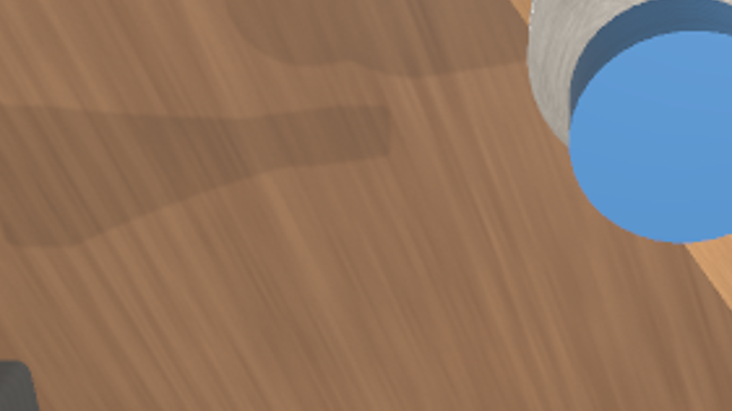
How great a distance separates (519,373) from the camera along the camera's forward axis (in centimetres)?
26.3

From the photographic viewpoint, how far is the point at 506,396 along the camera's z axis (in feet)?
0.878

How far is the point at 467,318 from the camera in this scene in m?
0.257

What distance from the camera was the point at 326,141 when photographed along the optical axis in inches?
9.41

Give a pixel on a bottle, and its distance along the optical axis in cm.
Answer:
(668, 42), 12.3 cm

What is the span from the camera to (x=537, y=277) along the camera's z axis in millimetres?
248

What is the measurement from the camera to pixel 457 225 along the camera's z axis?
9.63 inches
